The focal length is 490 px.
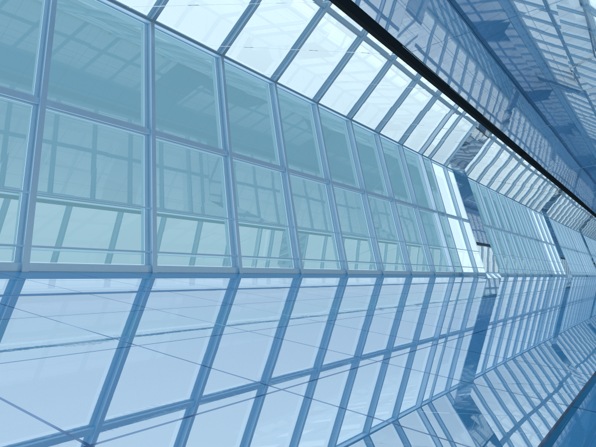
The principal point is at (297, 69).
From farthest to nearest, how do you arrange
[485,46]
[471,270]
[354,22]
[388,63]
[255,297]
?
[471,270]
[388,63]
[485,46]
[354,22]
[255,297]

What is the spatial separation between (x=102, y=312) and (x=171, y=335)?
89 centimetres

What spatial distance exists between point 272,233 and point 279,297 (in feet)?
122

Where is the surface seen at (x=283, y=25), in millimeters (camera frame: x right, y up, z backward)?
(-235, 707, -7813)

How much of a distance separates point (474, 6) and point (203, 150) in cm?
575

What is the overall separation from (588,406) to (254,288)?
184 inches

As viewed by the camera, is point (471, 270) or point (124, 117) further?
point (124, 117)

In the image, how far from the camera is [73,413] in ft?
5.57

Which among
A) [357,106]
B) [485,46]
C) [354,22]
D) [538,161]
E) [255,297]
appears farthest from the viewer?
[538,161]

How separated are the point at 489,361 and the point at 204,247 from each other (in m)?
46.2

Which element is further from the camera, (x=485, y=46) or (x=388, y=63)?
(x=388, y=63)

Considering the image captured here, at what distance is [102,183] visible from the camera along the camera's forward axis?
53.7 metres

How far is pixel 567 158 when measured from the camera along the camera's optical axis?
14.9 metres

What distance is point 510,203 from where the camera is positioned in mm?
52170

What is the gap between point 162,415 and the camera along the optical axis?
175 centimetres

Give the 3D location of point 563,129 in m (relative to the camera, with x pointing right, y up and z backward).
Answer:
(6.53, -1.46, -12.10)

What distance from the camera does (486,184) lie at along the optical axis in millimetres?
25991

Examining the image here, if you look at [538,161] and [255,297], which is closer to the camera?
[255,297]

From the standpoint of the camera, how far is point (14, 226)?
53612mm

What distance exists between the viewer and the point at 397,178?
125 ft

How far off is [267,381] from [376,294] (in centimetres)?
553

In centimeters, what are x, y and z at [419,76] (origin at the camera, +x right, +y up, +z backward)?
(216, -12, -874)

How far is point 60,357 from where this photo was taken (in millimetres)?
2385
